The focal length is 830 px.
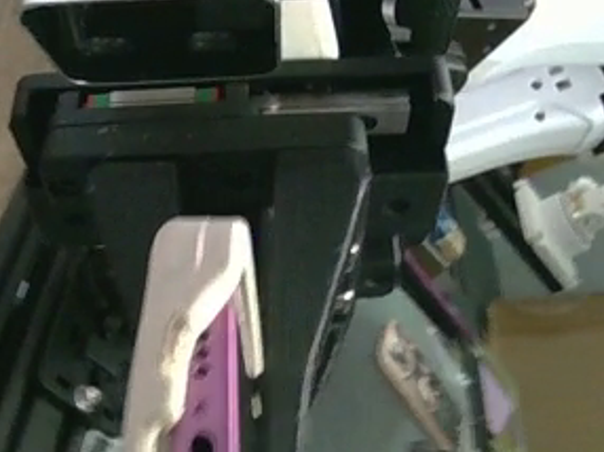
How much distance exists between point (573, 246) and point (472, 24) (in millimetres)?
1267

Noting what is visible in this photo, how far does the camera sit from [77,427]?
0.474m

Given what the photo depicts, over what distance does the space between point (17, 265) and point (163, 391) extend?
0.430m

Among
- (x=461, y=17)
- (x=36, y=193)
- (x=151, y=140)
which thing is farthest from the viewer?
(x=461, y=17)

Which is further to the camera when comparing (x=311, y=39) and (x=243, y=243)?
(x=311, y=39)

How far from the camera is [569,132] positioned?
1.520ft

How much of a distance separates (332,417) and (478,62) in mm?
446

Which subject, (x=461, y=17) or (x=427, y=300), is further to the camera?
(x=427, y=300)

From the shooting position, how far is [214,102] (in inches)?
7.16

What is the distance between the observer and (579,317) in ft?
11.628

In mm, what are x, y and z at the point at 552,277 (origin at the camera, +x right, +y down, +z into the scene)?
(427, 88, 1473)

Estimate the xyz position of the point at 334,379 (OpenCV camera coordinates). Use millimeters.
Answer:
(27, 134, 740)

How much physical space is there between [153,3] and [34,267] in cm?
41.0

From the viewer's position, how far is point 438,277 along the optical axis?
1.036 m

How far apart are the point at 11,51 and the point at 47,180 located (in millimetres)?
437

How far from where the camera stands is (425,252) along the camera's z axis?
1046 millimetres

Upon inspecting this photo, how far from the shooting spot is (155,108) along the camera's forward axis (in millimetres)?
181

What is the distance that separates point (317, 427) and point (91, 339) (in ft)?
0.821

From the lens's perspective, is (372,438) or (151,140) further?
(372,438)

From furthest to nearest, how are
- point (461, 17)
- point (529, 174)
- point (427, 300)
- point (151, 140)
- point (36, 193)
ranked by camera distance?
point (529, 174)
point (427, 300)
point (461, 17)
point (36, 193)
point (151, 140)

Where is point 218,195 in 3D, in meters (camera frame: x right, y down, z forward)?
(-0.019, -0.007, 0.187)

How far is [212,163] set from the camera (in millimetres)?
178

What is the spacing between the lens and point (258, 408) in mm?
163
